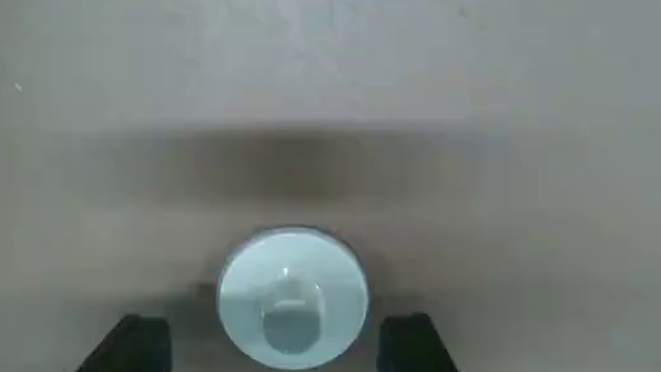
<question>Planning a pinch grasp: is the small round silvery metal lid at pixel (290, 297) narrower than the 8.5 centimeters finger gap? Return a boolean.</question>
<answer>true</answer>
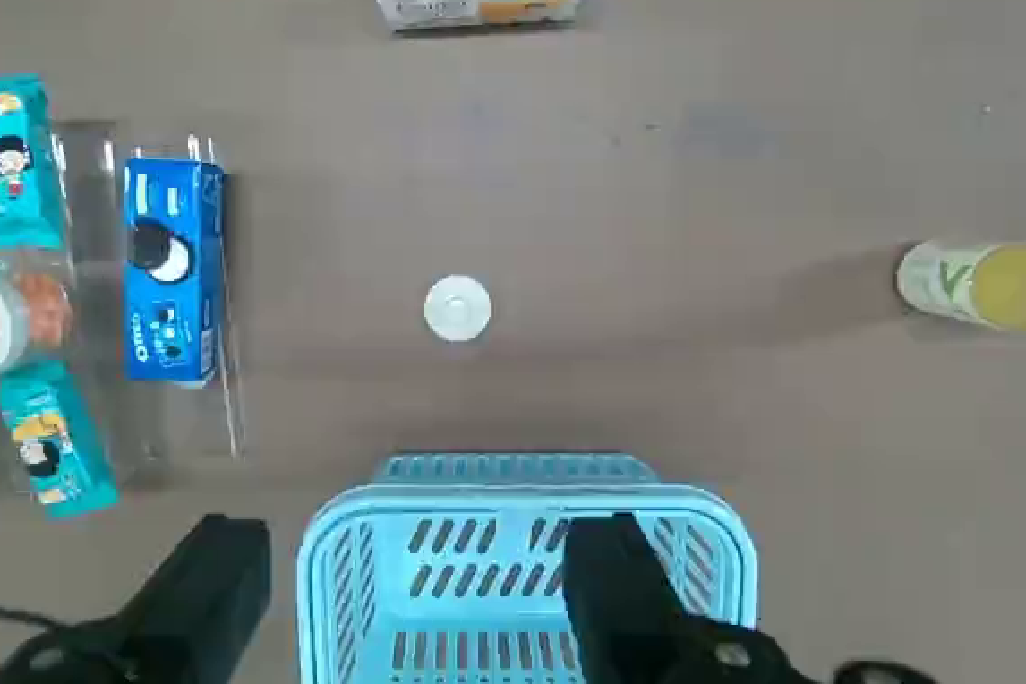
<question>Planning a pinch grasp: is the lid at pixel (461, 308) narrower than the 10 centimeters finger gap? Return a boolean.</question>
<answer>true</answer>
